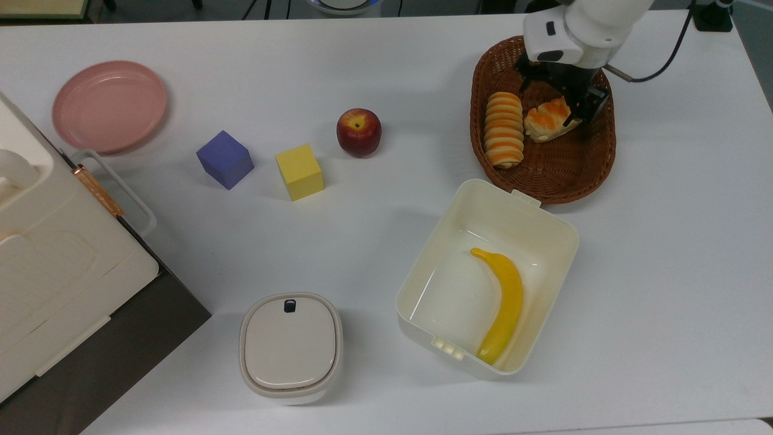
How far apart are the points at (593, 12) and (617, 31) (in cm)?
4.7
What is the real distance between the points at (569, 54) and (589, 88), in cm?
11.5
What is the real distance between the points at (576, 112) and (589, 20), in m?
0.205
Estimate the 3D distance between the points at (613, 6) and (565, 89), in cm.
20.0
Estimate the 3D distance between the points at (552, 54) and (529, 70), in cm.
15.6
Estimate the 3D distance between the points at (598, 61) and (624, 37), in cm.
4.4
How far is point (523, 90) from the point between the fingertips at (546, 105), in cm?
4.7
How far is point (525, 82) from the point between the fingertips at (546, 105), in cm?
5.8
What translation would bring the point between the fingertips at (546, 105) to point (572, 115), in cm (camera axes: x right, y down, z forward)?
2.9, 2.6, -4.6
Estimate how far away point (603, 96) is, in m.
0.806
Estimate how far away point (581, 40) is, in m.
0.698
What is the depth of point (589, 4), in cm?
65.1
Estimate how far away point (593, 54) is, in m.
0.710
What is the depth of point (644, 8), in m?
0.637
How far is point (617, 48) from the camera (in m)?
0.711
